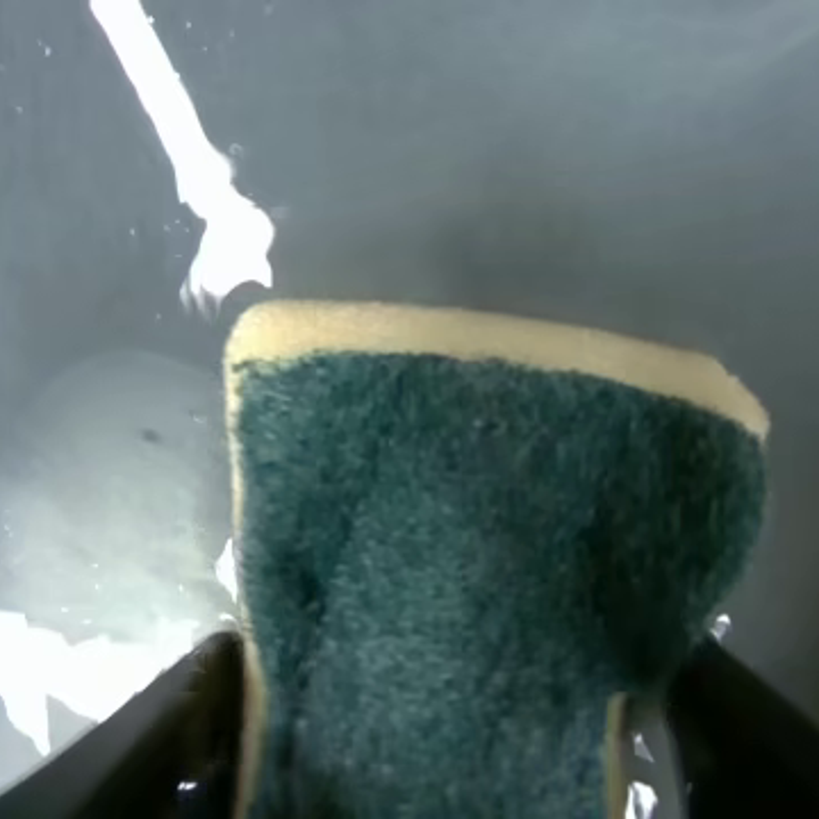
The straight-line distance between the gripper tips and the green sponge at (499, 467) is 4.0 centimeters.
